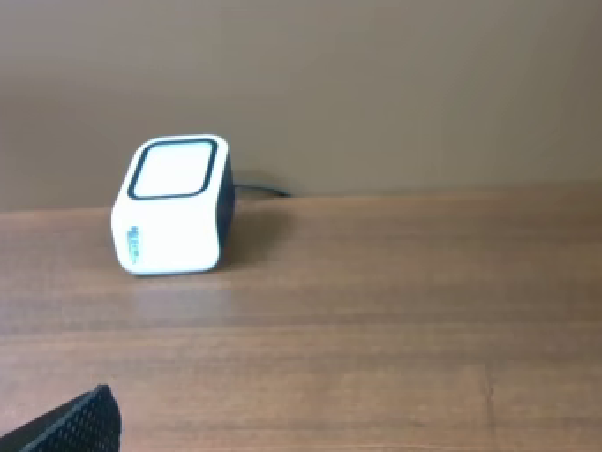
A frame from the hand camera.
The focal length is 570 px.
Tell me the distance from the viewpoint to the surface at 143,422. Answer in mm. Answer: I'd estimate 371 millimetres.
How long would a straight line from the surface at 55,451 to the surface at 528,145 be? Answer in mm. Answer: Around 594 millimetres.
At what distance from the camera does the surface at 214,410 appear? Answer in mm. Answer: About 370 millimetres from the camera.
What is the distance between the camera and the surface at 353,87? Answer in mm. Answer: It's roughly 591 millimetres from the lens.
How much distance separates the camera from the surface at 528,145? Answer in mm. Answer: 595 millimetres.
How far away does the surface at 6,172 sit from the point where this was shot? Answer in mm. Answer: Maybe 683 millimetres.
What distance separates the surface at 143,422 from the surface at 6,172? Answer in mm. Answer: About 425 millimetres apart.
